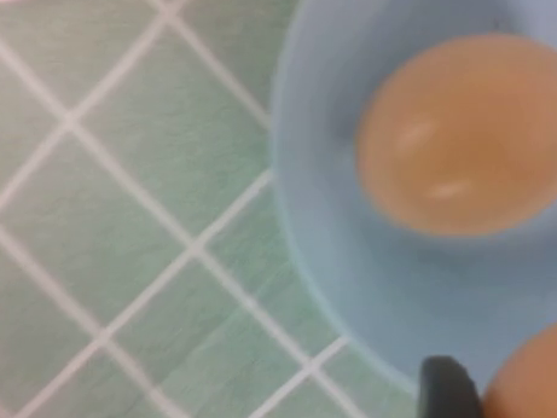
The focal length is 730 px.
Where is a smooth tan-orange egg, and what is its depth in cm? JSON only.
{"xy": [476, 133], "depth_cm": 16.0}
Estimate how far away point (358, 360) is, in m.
0.21
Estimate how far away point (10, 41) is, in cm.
20.5
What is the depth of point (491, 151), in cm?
16.1
